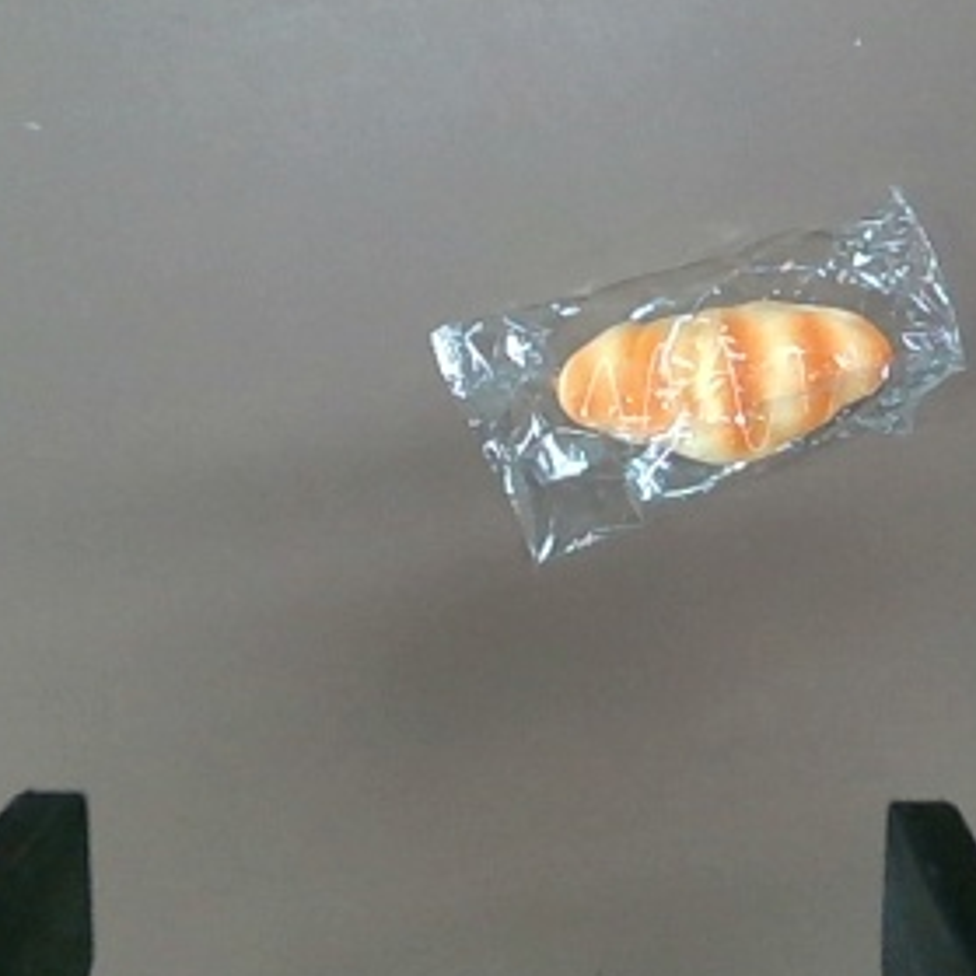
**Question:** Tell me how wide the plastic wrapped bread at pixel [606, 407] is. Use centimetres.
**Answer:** 9

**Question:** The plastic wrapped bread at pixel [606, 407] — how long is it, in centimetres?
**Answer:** 20

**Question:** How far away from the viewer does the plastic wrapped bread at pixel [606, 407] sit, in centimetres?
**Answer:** 55

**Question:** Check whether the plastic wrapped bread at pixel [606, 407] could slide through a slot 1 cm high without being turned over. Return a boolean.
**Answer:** false

